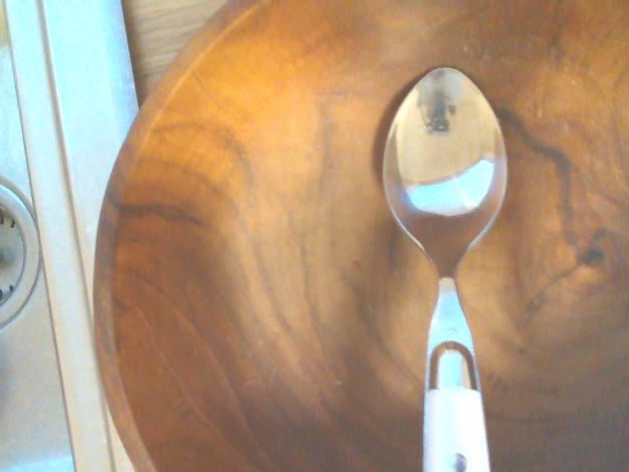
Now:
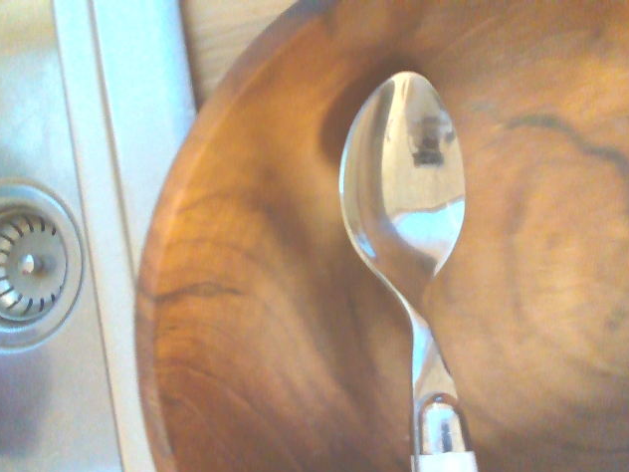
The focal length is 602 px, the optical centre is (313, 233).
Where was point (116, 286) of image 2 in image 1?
[60, 251]
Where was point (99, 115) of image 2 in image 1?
[45, 90]
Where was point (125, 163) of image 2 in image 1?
[69, 136]
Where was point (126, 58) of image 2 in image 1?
[71, 38]
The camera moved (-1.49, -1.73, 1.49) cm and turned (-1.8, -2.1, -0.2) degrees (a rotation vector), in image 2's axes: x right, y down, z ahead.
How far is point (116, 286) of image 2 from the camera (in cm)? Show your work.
Match in image 1: (60, 251)
Lens distortion: small
Without the rotation = (60, 251) rotated by (1.8, 2.1, 0.2) degrees = (86, 231)
Shift in y = 231 − 286 = -55 px
Pixels from centre = 231 − 233 = -2 px
Depth = (focal length × move down − pixels from centre × move ahead) ÷ shift = (602 × (-1.73) − (-2) × 1.49) ÷ (-55) = (-1041.46 − (-2.98)) ÷ (-55) = -1038.48 ÷ (-55) = 18.9 cm
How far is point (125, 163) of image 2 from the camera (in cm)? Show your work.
Match in image 1: (69, 136)
Lens distortion: small
Without the rotation = (69, 136) rotated by (1.8, 2.1, 0.2) degrees = (93, 117)
Shift in y = 117 − 163 = -46 px
Pixels from centre = 117 − 233 = -116 px
Depth = (focal length × move down − pixels from centre × move ahead) ÷ shift = (602 × (-1.73) − (-116) × 1.49) ÷ (-46) = (-1041.46 − (-172.84)) ÷ (-46) = -868.62 ÷ (-46) = 18.9 cm
